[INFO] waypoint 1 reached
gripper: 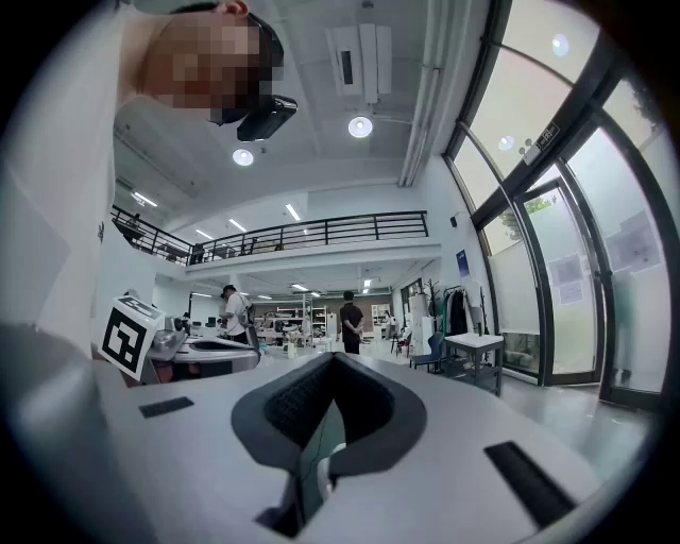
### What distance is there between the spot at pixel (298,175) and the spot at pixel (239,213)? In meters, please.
3.12 m

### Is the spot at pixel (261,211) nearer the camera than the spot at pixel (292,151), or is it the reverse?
the spot at pixel (292,151)

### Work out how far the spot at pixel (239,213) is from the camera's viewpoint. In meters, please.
5.82 m

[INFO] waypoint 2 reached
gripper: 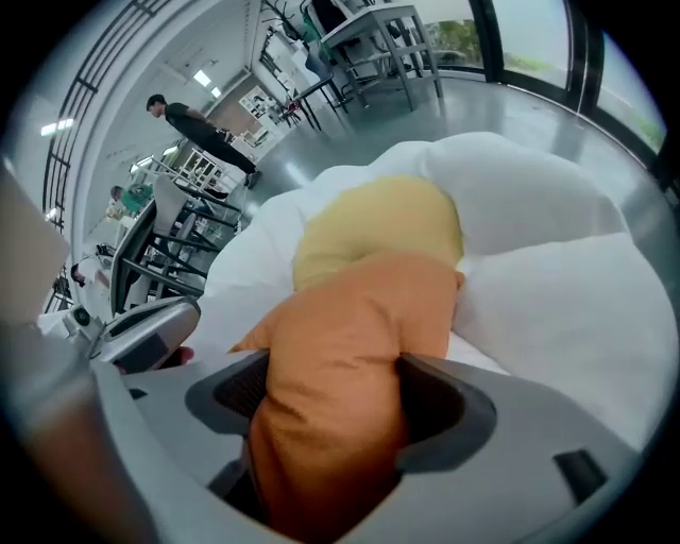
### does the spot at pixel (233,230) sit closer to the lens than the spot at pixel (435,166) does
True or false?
false

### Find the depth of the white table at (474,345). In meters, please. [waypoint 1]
1.31 m

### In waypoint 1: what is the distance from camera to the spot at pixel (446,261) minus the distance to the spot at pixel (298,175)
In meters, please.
-1.40 m

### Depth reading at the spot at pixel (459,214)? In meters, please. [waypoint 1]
2.53 m

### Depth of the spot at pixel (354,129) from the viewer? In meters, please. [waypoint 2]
1.08 m

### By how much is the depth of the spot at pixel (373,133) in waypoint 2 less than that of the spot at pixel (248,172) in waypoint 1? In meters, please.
3.52 m

